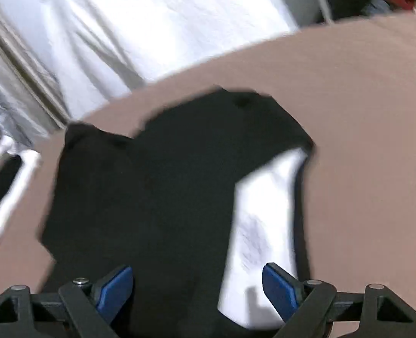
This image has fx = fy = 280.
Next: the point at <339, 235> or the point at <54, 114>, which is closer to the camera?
The nearer one is the point at <339, 235>.
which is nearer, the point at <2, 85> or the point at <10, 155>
The nearer one is the point at <10, 155>.
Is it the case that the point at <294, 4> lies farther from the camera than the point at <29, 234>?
Yes.
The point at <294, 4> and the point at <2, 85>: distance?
47.8 inches or so.
